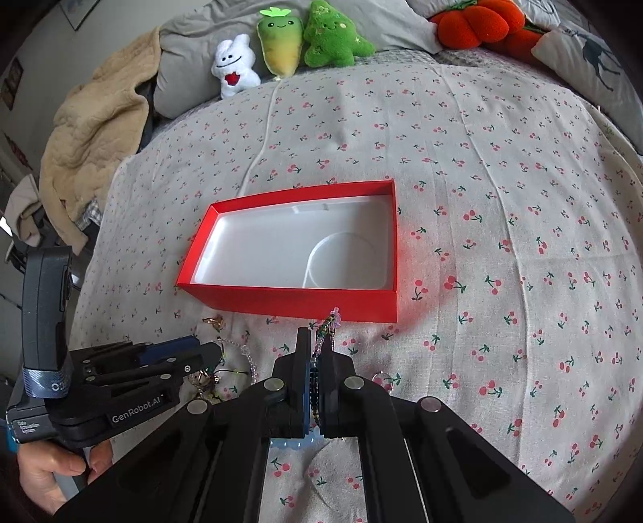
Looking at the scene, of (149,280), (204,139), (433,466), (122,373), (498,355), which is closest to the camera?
(433,466)

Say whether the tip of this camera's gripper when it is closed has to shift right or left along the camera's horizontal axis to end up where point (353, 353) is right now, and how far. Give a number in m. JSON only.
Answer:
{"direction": "right", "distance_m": 0.028}

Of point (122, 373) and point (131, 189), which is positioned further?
point (131, 189)

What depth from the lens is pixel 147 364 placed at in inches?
6.04

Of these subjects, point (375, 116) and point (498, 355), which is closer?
point (498, 355)

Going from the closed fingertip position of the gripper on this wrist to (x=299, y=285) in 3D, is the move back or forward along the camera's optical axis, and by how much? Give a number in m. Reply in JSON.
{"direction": "forward", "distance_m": 0.053}

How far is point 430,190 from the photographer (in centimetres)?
21.7

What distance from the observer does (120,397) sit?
8.8 centimetres

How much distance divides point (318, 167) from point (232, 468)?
0.281 m

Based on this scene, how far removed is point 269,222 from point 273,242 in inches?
0.94

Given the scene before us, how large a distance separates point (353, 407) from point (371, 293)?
7.6 cm

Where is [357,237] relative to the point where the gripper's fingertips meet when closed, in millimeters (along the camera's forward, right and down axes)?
(55, 31, -63)

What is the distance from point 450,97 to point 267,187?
1.006ft

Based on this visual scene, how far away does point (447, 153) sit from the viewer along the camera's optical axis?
239mm

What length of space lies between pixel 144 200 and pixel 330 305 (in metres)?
0.495

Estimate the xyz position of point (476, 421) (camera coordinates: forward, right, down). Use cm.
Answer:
(12.2, 11.3, 10.4)

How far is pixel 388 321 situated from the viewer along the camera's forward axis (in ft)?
0.580

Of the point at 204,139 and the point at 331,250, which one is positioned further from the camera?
the point at 204,139

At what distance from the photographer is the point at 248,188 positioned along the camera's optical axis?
30.1cm

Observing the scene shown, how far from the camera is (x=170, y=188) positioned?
37.8 cm

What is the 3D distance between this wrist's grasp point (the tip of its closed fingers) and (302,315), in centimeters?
7.0

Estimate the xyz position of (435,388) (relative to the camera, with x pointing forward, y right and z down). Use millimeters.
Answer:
(144, 84, 81)

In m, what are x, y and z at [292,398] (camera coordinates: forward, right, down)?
(0.075, -0.008, 0.042)

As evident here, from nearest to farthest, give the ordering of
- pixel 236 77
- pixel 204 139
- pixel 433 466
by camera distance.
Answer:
1. pixel 433 466
2. pixel 204 139
3. pixel 236 77

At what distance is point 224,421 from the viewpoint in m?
0.065

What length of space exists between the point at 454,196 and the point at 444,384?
0.170 metres

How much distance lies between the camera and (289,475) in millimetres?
140
